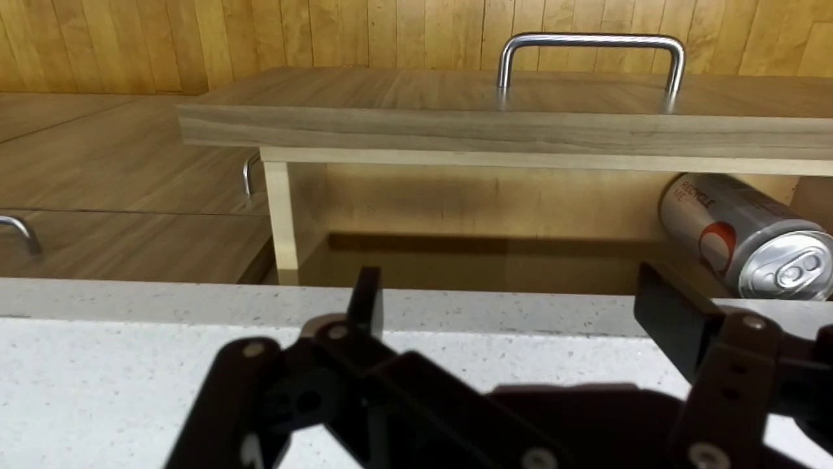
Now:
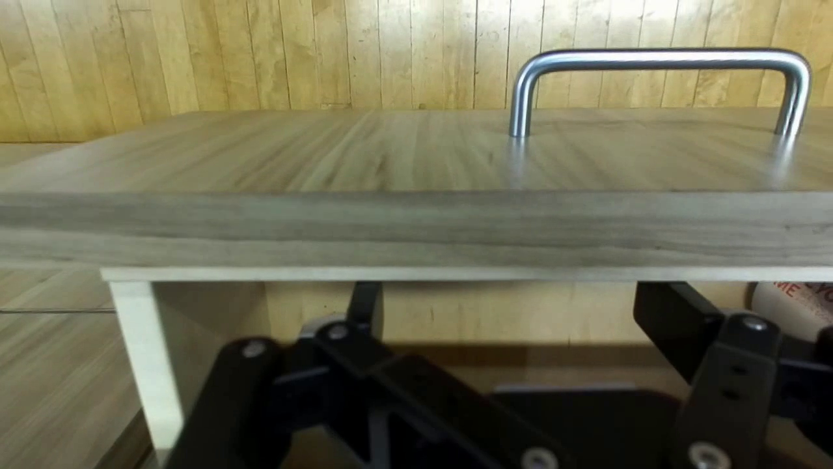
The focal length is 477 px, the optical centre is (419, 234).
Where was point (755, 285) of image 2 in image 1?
[662, 199]
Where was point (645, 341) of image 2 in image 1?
[589, 237]
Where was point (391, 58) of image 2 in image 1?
[406, 24]
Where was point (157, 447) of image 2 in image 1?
[279, 266]
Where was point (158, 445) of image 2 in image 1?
[279, 265]
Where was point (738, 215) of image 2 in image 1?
[606, 126]
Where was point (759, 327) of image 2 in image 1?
on the gripper
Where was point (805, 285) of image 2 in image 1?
[686, 191]
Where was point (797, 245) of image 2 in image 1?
[637, 143]
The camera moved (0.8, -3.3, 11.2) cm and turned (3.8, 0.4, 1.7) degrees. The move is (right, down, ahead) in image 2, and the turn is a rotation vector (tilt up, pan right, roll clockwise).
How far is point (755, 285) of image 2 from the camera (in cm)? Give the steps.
Match in image 1: (662, 199)
Lens distortion: small
With the camera's turn undone = (662, 199) rotated by (-3.8, -0.4, -1.7) degrees = (656, 224)
Disparity in x = 656 − 755 = -99 px
Pixels from centre = 656 − 419 = 237 px
Depth = (focal length × move right − pixels from centre × move ahead) ÷ disparity = (477 × 0.8 − 237 × 11.2) ÷ (-99) = (381.6 − 2654.4) ÷ (-99) = -2272.8 ÷ (-99) = 23.0 cm
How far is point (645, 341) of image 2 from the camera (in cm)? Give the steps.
Match in image 1: (589, 237)
Lens distortion: small
With the camera's turn undone = (589, 237) rotated by (-3.8, -0.4, -1.7) degrees = (586, 264)
Disparity in y = 264 − 341 = -77 px
Pixels from centre = 264 − 234 = 30 px
Depth = (focal length × move down − pixels from centre × move ahead) ÷ disparity = (477 × (-3.3) − 30 × 11.2) ÷ (-77) = (-1574.1 − 336) ÷ (-77) = -1910.1 ÷ (-77) = 24.8 cm
